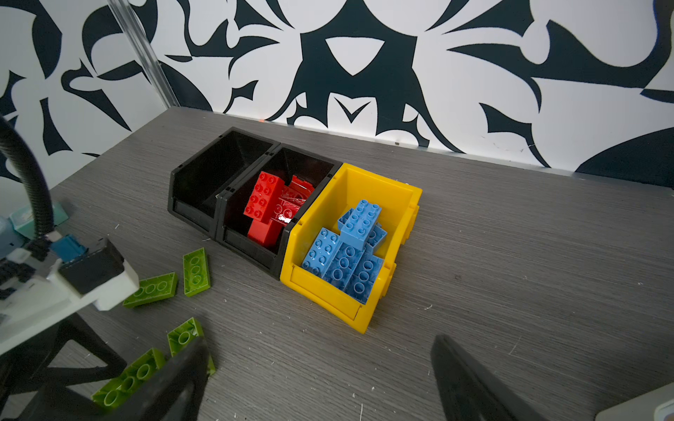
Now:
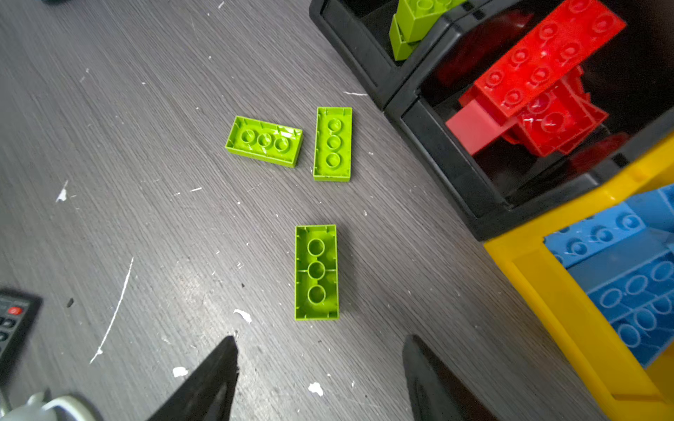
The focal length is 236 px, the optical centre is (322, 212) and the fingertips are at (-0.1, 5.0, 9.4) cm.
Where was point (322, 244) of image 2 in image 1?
[188, 333]
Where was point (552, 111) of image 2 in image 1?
[287, 209]
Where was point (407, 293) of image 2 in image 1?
[259, 333]
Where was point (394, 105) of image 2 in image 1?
[218, 236]
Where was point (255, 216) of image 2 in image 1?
[150, 340]
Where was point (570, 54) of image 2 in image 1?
[267, 192]
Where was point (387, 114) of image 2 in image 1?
[218, 242]
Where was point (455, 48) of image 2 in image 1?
[229, 204]
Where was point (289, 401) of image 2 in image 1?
out of view
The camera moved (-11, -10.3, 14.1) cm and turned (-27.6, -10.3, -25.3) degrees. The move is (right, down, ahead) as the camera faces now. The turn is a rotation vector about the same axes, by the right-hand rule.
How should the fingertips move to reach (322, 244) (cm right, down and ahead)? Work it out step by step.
Same point in image 1: (188, 333)
Lens distortion: small, but non-square pixels can throw off triangulation
Depth ≈ 18.4 cm
Right of the camera ≈ 0.0 cm
Down from the camera ≈ 2.3 cm
Offset = (right, down, depth) − fingertips = (0.0, 2.3, 18.4) − (-0.1, 5.0, 9.4) = (0.1, -2.7, 9.0) cm
Between the fingers? no
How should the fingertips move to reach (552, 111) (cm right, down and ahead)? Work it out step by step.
Same point in image 1: (287, 209)
Lens distortion: small
Corrected for the turn = (287, 209) rotated by (27.6, 10.3, 25.3) degrees = (360, 82)
Parallax in x = 360 − 552 = -192 px
Pixels from centre = 360 − 322 = 38 px
Depth = (focal length × move right − pixels from centre × move ahead) / parallax = (236 × (-11) − 38 × 14.1) / (-192) = (-2596 − 535.8) / (-192) = -3131.8 / (-192) = 16.3 cm
Right of the camera ≈ 15.9 cm
Down from the camera ≈ -6.6 cm
Offset = (right, down, depth) − fingertips = (15.9, -6.6, 16.3) − (-0.1, 5.0, 9.4) = (16.0, -11.6, 6.9) cm
Between the fingers? no
